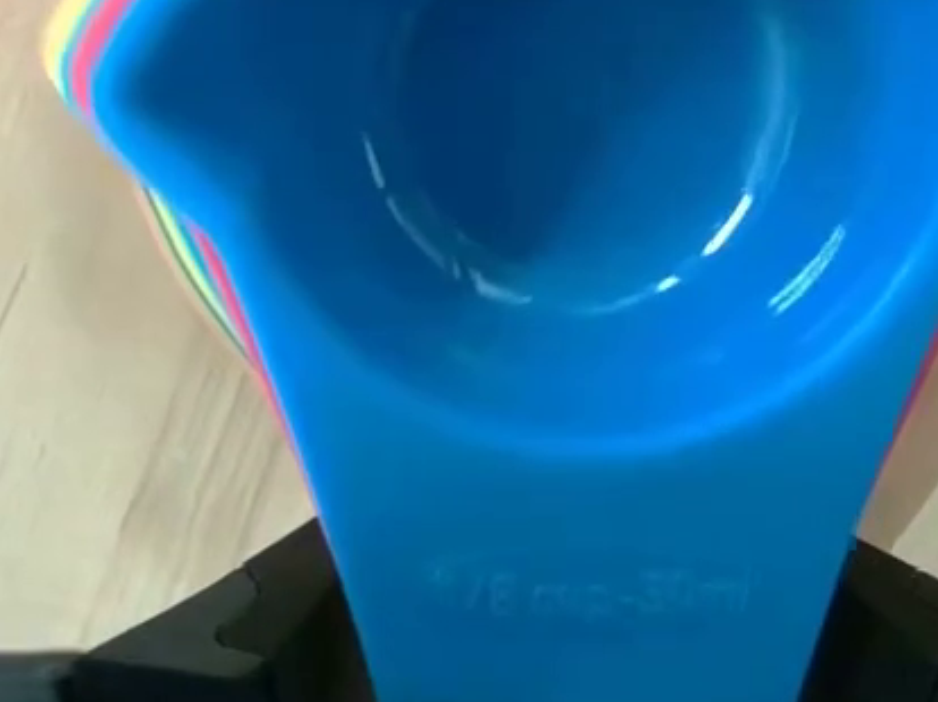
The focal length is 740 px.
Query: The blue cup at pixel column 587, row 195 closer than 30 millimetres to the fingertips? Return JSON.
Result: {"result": false}
